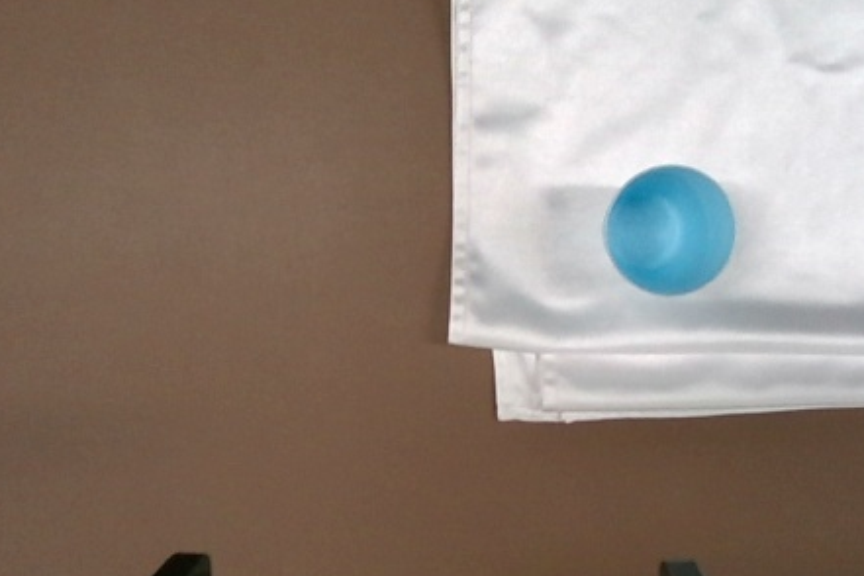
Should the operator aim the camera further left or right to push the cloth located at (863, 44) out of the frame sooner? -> left
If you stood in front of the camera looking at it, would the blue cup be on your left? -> yes
